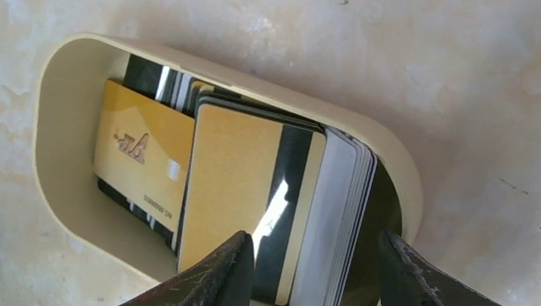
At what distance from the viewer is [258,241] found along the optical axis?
0.634 feet

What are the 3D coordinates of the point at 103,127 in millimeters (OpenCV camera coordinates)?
(-90, -13, 249)

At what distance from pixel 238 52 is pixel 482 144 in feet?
0.400

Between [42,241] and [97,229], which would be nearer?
[97,229]

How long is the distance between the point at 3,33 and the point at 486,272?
1.040 feet

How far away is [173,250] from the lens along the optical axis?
0.215m

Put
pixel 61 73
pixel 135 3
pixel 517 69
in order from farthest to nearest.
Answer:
1. pixel 135 3
2. pixel 61 73
3. pixel 517 69

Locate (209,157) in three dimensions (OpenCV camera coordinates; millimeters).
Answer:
(-25, 2, 188)

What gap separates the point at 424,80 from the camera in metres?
0.174

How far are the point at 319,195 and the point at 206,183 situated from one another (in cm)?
5.1

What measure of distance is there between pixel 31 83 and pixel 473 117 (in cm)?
26.6

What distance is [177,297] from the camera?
0.285ft

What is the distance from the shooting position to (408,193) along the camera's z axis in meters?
0.147

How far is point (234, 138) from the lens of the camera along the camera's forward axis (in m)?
0.183

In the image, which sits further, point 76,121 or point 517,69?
point 76,121

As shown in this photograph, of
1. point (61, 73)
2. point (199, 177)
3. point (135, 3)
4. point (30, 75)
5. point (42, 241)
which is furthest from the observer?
point (42, 241)

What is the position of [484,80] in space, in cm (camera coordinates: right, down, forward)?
(8.5, -2.9, 16.2)

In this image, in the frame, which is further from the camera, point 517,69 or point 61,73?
point 61,73

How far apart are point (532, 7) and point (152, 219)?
196mm

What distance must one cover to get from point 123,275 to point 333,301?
0.171 metres

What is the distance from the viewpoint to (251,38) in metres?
0.212

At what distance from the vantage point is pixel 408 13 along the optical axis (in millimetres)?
174

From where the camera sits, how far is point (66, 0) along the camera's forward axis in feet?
0.880
